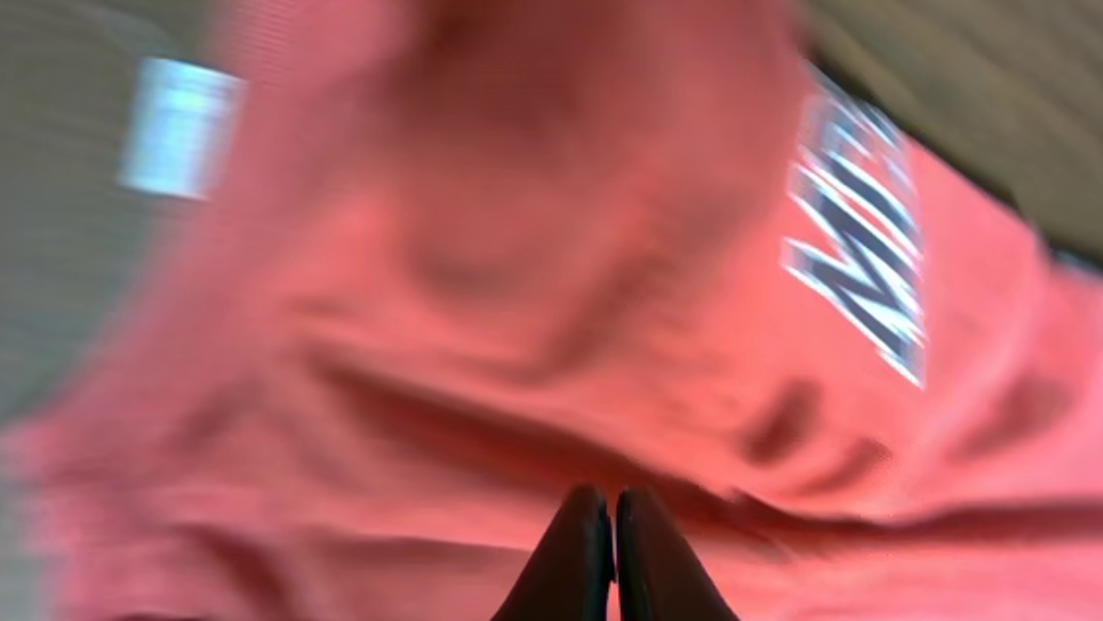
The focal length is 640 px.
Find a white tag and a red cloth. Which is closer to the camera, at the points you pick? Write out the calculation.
White tag: at (186, 93), depth: about 15.2 cm
Red cloth: at (475, 314), depth: about 17.7 cm
Compare the depths: 15.2 < 17.7
Closer: white tag
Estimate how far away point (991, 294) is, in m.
0.216
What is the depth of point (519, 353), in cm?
18.2
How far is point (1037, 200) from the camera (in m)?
0.217
